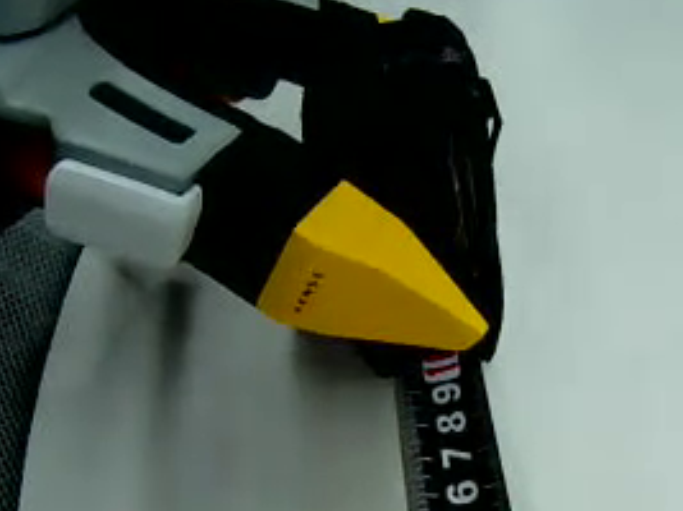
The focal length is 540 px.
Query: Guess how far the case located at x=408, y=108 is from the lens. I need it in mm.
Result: 139 millimetres
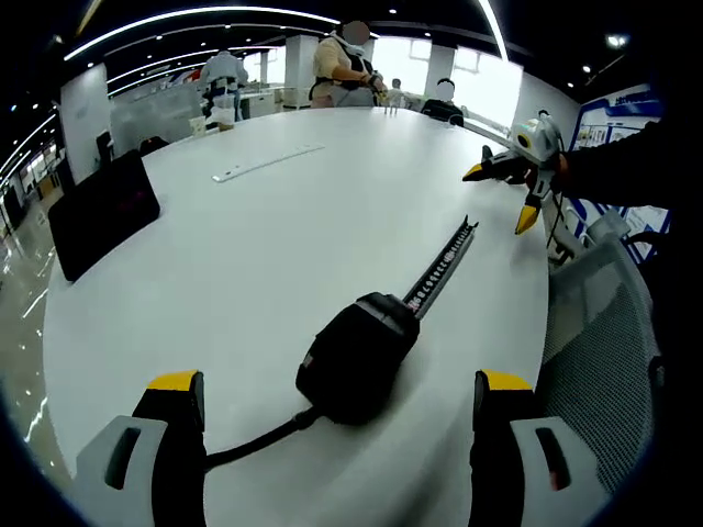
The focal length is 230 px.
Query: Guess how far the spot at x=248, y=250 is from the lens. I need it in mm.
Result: 275 millimetres
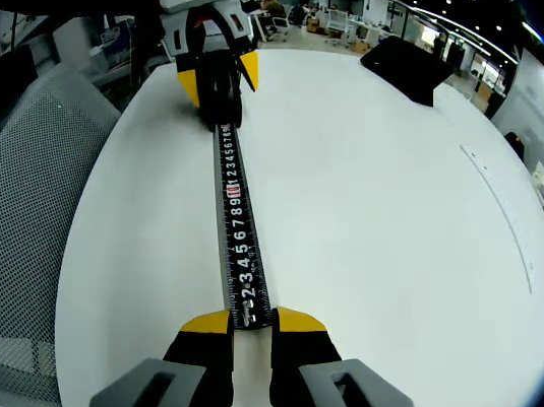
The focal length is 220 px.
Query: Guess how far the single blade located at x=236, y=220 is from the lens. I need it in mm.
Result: 157 millimetres
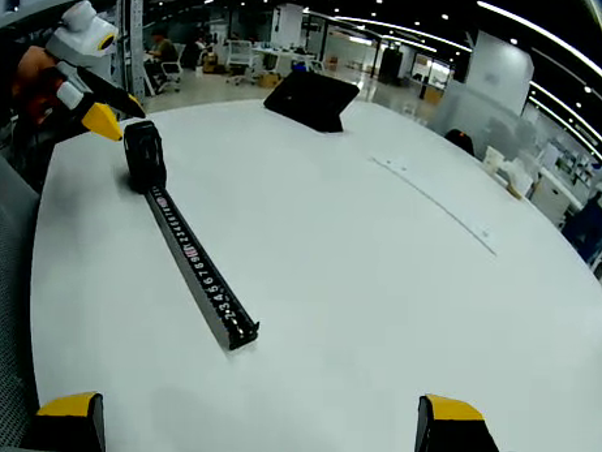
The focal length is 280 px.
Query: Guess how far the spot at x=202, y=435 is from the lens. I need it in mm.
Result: 132 millimetres
